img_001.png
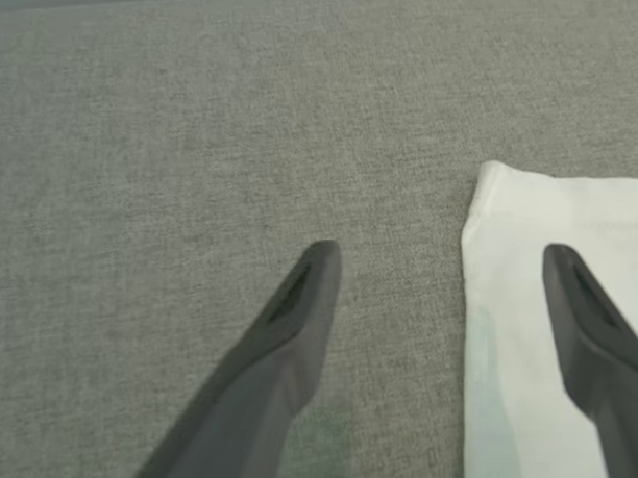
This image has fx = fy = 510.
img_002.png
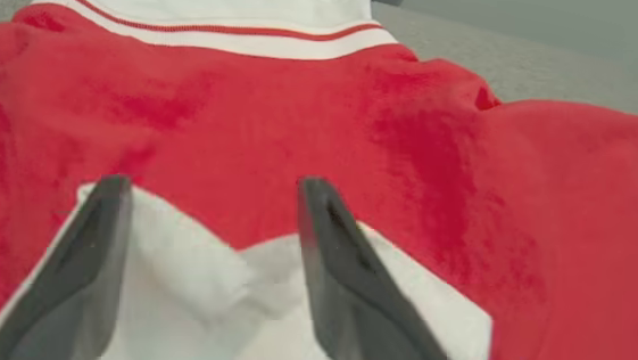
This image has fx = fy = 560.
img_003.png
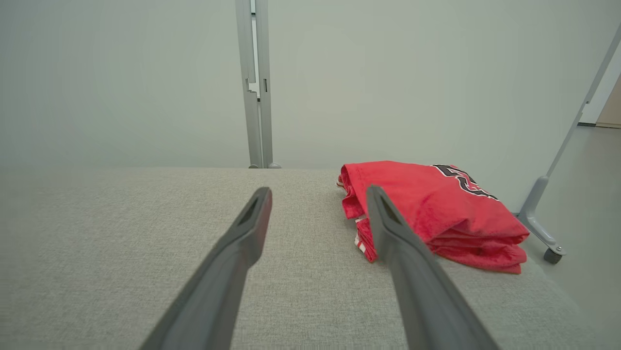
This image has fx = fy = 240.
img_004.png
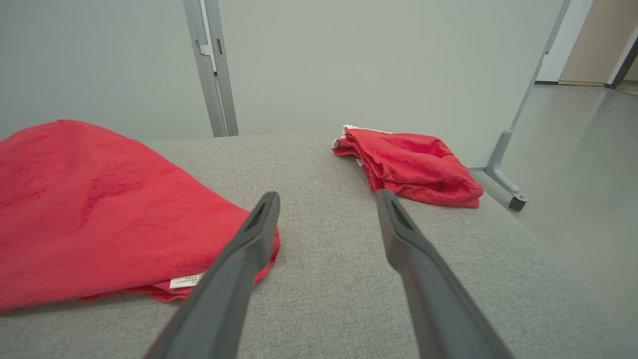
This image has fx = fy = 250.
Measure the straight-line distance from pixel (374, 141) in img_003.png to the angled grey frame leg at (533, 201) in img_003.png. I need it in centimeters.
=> 61.8
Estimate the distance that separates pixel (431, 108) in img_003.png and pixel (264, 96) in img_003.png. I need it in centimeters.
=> 49.1
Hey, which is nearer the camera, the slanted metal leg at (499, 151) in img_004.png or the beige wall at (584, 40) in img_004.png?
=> slanted metal leg
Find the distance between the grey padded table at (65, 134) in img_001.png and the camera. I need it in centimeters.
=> 18.0
